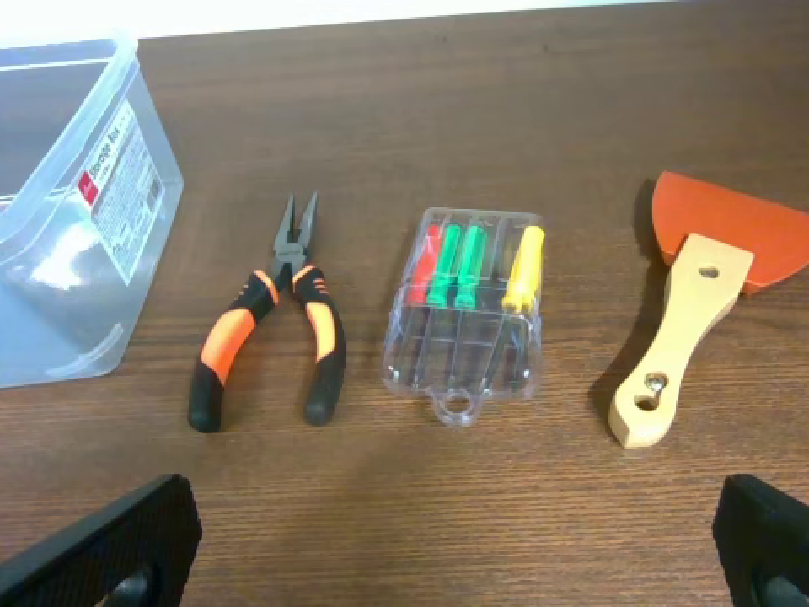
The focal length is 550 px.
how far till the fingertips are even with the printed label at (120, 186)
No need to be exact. 20 centimeters.
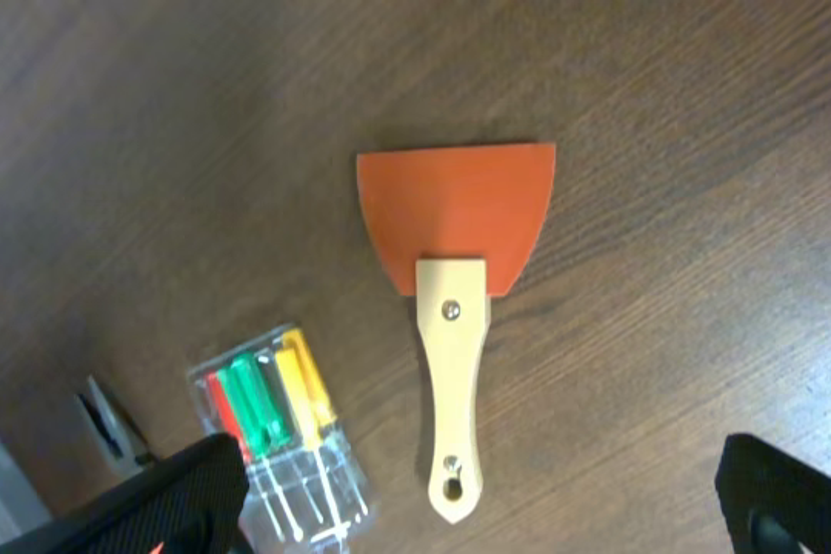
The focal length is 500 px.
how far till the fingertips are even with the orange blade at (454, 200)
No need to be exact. 16 centimeters.
